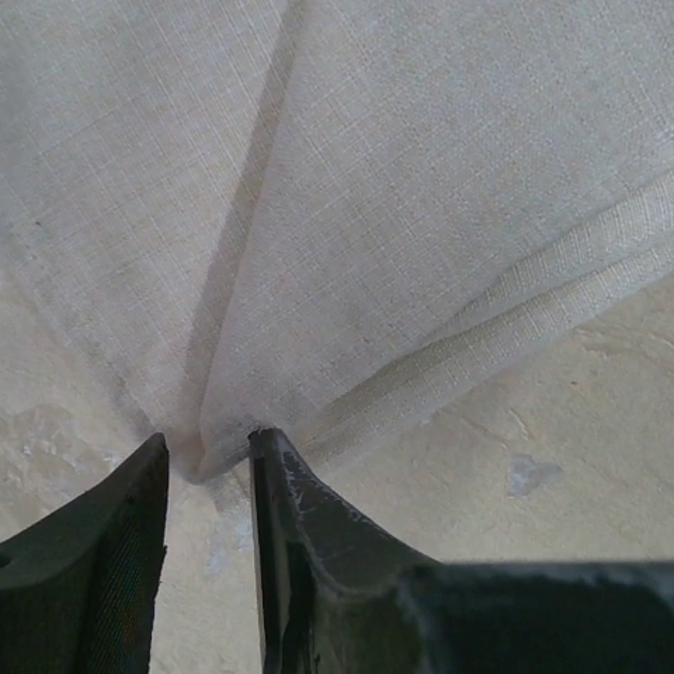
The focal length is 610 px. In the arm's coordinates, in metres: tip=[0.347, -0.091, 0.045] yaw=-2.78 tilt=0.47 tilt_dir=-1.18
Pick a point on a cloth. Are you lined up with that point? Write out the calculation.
Cloth: at (318, 197)
Going straight down, the gripper lands at: (224, 398)
Offset right in the picture ~ 0.023 m
Offset up in the picture ~ 0.056 m
Picture right, in the arm's axes = (cos(yaw), sin(yaw)) = (cos(-2.78), sin(-2.78)) = (-0.935, -0.354)
Picture up, in the arm's axes = (-sin(yaw), cos(yaw)) = (0.354, -0.935)
Move = offset right * picture right + offset up * picture up = 0.023 * (-0.935, -0.354) + 0.056 * (0.354, -0.935) = (-0.002, -0.061) m
Target = tip + move = (0.347, -0.091) + (-0.002, -0.061) = (0.345, -0.152) m
Length of the move = sqrt((-0.002)**2 + (-0.061)**2) = 0.061 m
Lined up (within 0.02 m)? 0.061 >= 0.02, so no
